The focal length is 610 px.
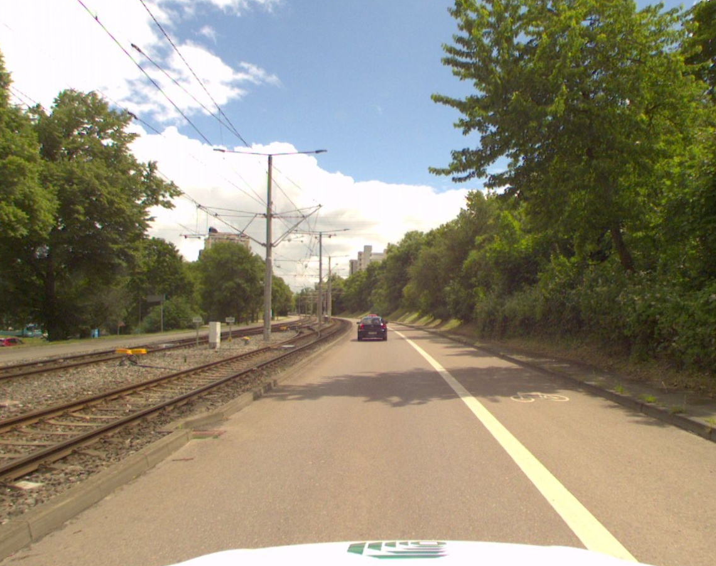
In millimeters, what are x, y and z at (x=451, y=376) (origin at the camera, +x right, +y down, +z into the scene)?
(2301, 2244, 14494)

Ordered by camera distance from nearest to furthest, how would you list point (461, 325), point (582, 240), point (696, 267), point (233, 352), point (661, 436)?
point (661, 436) < point (696, 267) < point (582, 240) < point (233, 352) < point (461, 325)

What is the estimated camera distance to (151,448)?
637 cm

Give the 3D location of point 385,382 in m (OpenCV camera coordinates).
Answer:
(0.68, 2.20, 13.50)

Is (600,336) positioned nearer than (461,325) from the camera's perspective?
Yes

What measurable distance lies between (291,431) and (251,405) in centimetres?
245

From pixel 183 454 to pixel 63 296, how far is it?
36921mm

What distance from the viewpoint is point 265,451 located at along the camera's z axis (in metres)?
6.89

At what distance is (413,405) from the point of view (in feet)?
32.8

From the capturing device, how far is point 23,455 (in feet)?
23.3

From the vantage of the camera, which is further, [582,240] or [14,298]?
[14,298]

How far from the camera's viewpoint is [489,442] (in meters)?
6.95

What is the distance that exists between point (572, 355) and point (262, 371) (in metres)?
9.03

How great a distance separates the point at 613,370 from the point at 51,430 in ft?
37.4

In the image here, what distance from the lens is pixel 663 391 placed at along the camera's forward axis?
32.6ft

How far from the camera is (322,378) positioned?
1460cm

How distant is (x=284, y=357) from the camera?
21809mm

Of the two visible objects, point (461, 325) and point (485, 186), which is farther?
point (461, 325)

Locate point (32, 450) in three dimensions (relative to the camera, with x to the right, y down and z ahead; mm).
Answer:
(-3842, 1968, 7374)

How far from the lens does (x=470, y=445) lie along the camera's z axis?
22.7 feet

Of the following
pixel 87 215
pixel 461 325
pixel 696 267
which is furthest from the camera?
pixel 461 325

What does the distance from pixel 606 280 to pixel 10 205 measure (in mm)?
23179

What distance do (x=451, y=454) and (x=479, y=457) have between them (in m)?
0.32
